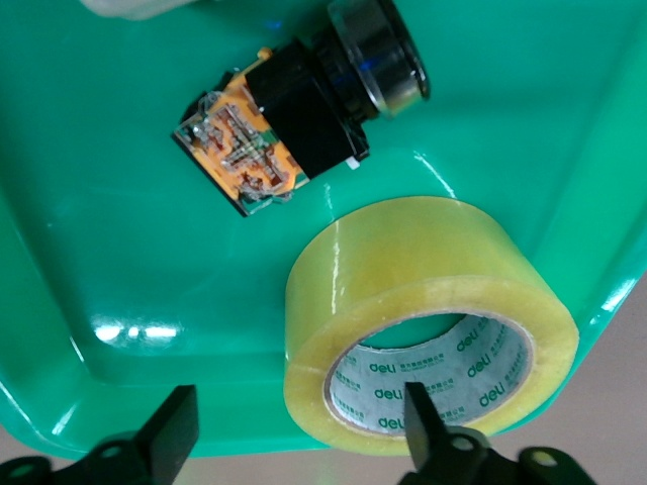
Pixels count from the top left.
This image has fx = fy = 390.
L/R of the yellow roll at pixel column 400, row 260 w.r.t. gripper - right
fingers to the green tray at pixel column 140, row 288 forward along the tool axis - 0.007 metres
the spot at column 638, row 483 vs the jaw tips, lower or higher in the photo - lower
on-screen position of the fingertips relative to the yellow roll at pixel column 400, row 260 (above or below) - below
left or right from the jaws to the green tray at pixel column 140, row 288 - left
